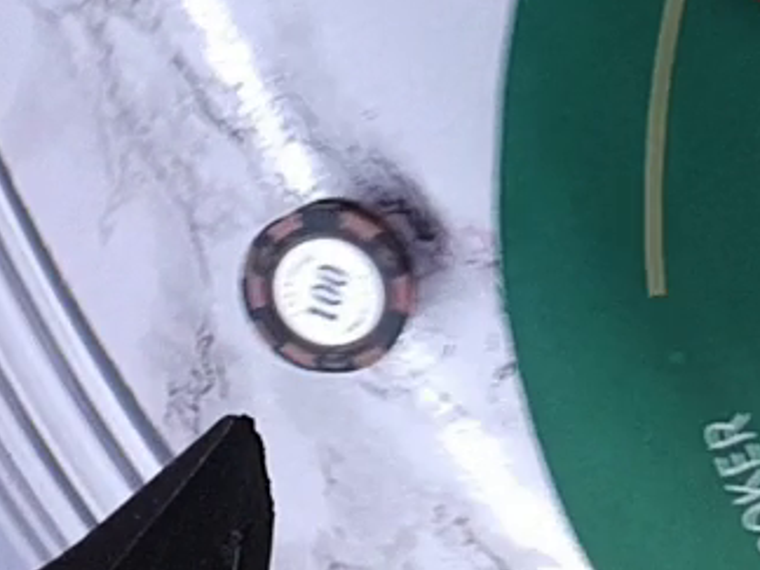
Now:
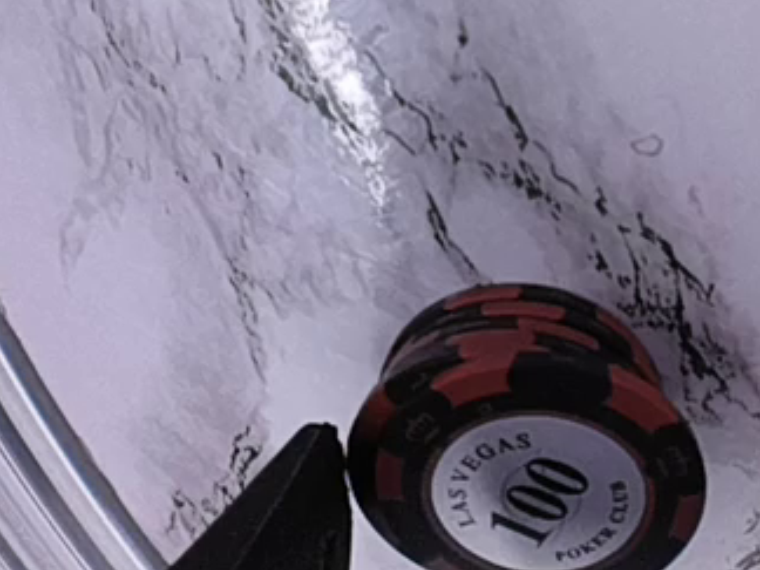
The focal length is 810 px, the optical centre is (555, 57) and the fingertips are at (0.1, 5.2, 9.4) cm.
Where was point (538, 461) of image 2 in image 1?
[322, 267]
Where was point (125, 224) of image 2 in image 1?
[133, 210]
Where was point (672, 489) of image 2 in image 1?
[383, 273]
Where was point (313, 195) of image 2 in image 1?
[222, 172]
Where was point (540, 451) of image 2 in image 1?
[322, 261]
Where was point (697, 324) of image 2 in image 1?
[416, 208]
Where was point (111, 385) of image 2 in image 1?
[131, 317]
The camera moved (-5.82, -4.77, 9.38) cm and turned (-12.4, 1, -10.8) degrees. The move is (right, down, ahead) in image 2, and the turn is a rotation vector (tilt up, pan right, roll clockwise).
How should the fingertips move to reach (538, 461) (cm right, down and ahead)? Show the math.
Match in image 1: (322, 267)
Lens distortion: significant, but it mostly cancels in the depth
With the camera's turn undone = (322, 267) rotated by (12.4, -1, 10.8) degrees = (295, 42)
Shift in y = 42 - 461 = -419 px
Pixels from centre = 42 - 57 = -15 px
Depth = (focal length · move down - pixels from centre · move ahead) / shift = (810 · (-4.77) - (-15) · 9.38) / (-419) = (-3863.7 - (-140.7)) / (-419) = -3723 / (-419) = 8.9 cm
Right of the camera ≈ -0.2 cm
Down from the camera ≈ 4.8 cm
Offset = (right, down, depth) - fingertips = (-0.2, 4.8, 8.9) - (0.1, 5.2, 9.4) = (-0.3, -0.4, -0.5) cm
Between the fingers? yes
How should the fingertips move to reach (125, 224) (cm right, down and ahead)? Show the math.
Match in image 1: (133, 210)
Lens distortion: significant, but it mostly cancels in the depth
With the camera's turn undone = (133, 210) rotated by (12.4, -1, 10.8) degrees = (113, -48)
Shift in y = -48 - 224 = -272 px
Pixels from centre = -48 - 57 = -105 px
Depth = (focal length · move down - pixels from centre · move ahead) / shift = (810 · (-4.77) - (-105) · 9.38) / (-272) = (-3863.7 - (-984.9)) / (-272) = -2878.8 / (-272) = 10.6 cm
Right of the camera ≈ -6.3 cm
Down from the camera ≈ 2.5 cm
Offset = (right, down, depth) - fingertips = (-6.3, 2.5, 10.6) - (0.1, 5.2, 9.4) = (-6.4, -2.7, 1.2) cm
Between the fingers? no
